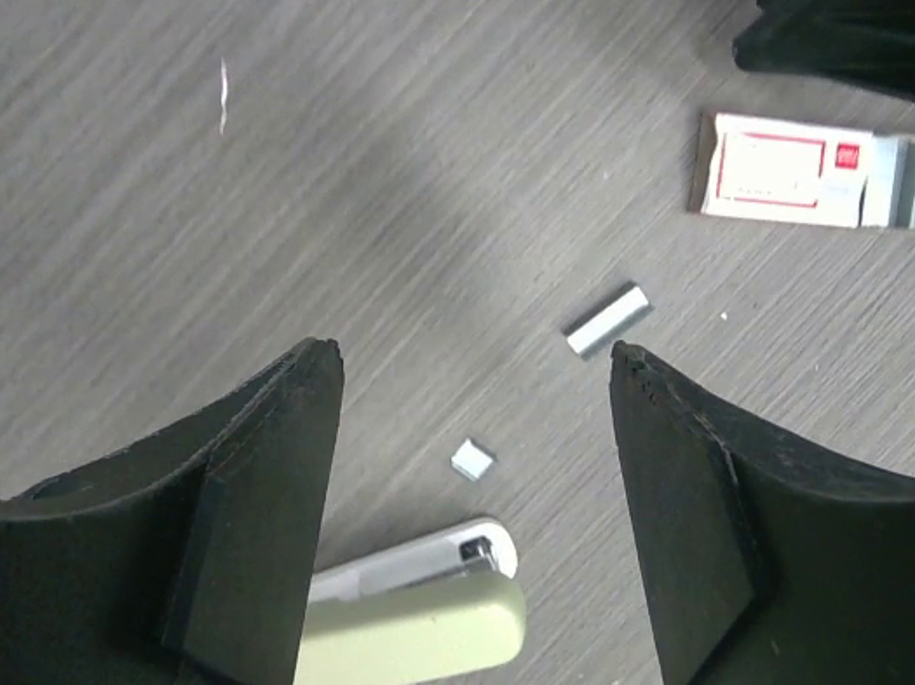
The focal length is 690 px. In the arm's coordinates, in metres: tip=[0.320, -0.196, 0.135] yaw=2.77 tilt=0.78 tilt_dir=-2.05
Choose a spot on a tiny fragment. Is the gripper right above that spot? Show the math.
Tiny fragment: at (474, 457)
Where the gripper would land: (443, 285)
Error right in the image ≈ 0.011 m
Error up in the image ≈ -0.071 m
Image right, in the arm's axes = (cos(yaw), sin(yaw)) = (cos(2.77), sin(2.77)) = (-0.932, 0.363)
Image up, in the arm's axes = (-sin(yaw), cos(yaw)) = (-0.363, -0.932)
Move = error right * image right + error up * image up = 0.011 * (-0.932, 0.363) + (-0.071) * (-0.363, -0.932) = (0.016, 0.070) m
Goal = tip + move = (0.320, -0.196) + (0.016, 0.070) = (0.336, -0.126) m
Length of the move = sqrt(0.016^2 + 0.070^2) = 0.072 m
Lined up (within 0.02 m)? 0.072 >= 0.02, so no
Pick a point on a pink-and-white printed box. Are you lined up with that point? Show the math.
Pink-and-white printed box: at (833, 176)
Where the gripper would land: (443, 285)
Error right in the image ≈ 0.154 m
Error up in the image ≈ 0.043 m
Image right, in the arm's axes = (cos(yaw), sin(yaw)) = (cos(2.77), sin(2.77)) = (-0.932, 0.363)
Image up, in the arm's axes = (-sin(yaw), cos(yaw)) = (-0.363, -0.932)
Move = error right * image right + error up * image up = 0.154 * (-0.932, 0.363) + 0.043 * (-0.363, -0.932) = (-0.159, 0.016) m
Goal = tip + move = (0.320, -0.196) + (-0.159, 0.016) = (0.161, -0.180) m
Length of the move = sqrt((-0.159)^2 + 0.016^2) = 0.160 m
Lined up (within 0.02 m)? 0.160 >= 0.02, so no
